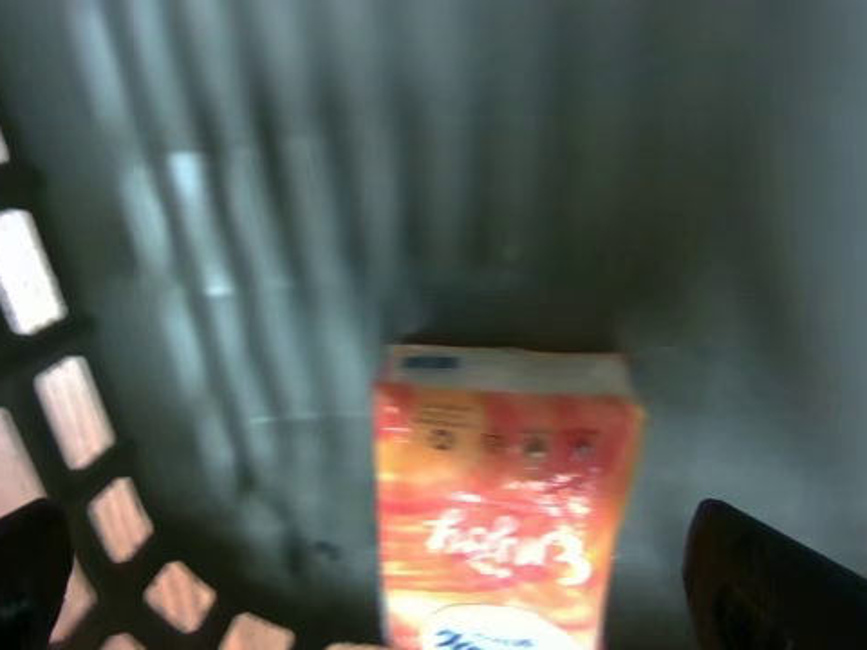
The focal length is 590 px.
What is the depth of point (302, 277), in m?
0.140
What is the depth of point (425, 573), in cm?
12.4
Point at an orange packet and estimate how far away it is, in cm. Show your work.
Location: (506, 425)
Opposite edges: (378, 498), (624, 498)
Size in pixels = 624 − 378 = 246 px
Actual size ≈ 4.7 cm
Distance = focal length × actual size ÷ size in pixels = 590 × 4.7 ÷ 246 = 11.3 cm
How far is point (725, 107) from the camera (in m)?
0.108
